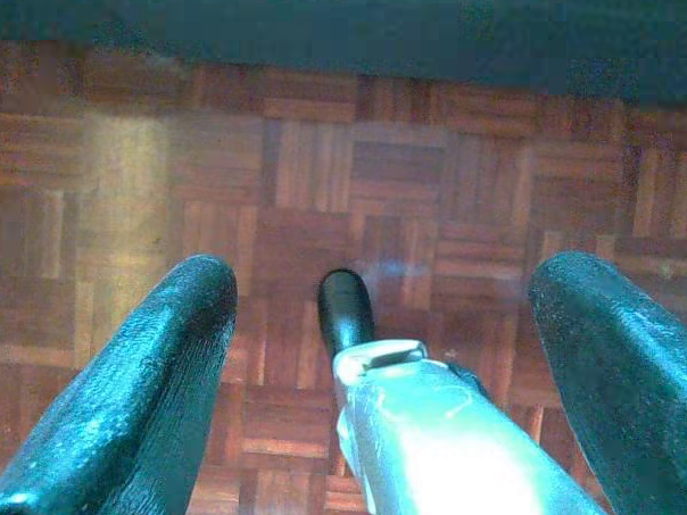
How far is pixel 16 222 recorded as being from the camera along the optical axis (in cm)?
65.3

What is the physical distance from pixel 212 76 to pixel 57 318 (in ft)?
1.327

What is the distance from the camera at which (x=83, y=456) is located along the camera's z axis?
5.4cm

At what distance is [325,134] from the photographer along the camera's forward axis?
64.0 cm

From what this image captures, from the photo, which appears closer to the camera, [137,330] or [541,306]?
[137,330]

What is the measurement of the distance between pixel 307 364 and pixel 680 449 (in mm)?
626

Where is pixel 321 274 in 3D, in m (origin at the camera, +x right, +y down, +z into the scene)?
(-0.031, 0.024, 0.656)

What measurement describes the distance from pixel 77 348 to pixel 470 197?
0.596 meters

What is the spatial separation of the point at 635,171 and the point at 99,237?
2.487 ft

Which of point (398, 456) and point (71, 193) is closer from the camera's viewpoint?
point (398, 456)

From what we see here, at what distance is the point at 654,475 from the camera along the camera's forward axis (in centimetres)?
6.4

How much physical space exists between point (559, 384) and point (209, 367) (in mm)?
68

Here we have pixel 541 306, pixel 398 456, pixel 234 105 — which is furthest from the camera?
pixel 234 105

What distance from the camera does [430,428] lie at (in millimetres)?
185

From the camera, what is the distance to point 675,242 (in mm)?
650

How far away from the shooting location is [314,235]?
652 millimetres

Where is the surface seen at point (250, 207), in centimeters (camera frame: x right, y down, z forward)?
(-12.9, -7.0, 64.9)

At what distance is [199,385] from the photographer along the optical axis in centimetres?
7.7

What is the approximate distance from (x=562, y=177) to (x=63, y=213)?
700 millimetres

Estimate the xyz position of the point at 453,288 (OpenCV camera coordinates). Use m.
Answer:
(0.156, 0.044, 0.658)

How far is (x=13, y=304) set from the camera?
66.2 cm

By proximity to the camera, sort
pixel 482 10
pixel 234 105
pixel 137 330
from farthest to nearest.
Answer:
pixel 234 105, pixel 482 10, pixel 137 330
